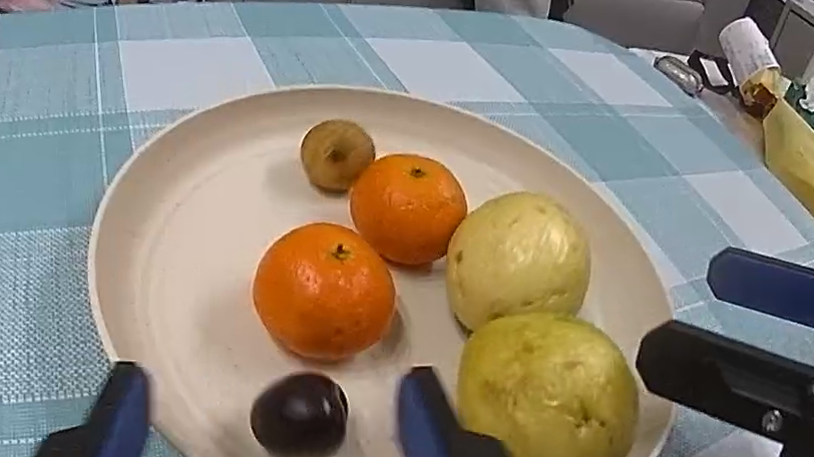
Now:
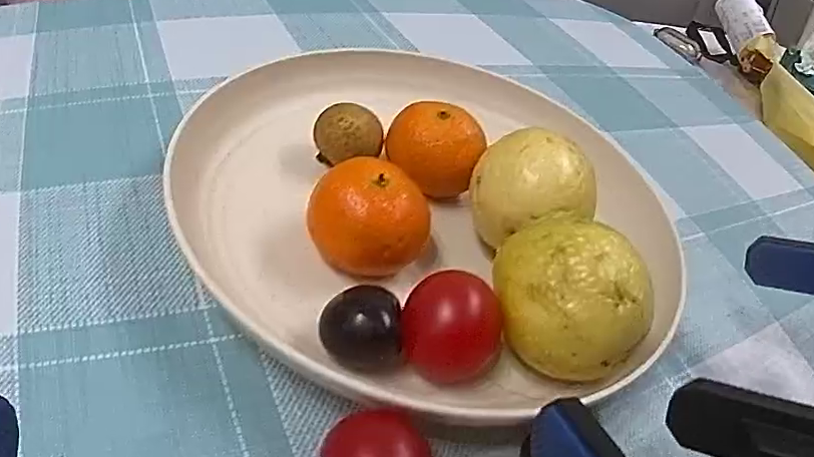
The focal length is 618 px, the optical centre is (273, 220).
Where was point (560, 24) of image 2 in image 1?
[558, 55]
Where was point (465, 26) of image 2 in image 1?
[456, 55]
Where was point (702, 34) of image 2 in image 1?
[704, 64]
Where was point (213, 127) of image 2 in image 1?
[158, 175]
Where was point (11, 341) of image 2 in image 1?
out of view
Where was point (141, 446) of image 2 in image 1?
out of view
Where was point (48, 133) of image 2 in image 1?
out of view
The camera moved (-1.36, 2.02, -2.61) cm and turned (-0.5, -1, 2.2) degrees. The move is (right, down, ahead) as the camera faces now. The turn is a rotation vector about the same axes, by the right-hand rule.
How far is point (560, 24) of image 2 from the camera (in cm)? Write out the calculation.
Same point in image 1: (558, 55)
Lens distortion: too large to triangulate
Depth ≈ 42.4 cm
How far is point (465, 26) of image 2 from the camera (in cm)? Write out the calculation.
Same point in image 1: (456, 55)
Lens distortion: too large to triangulate
Depth ≈ 39.4 cm
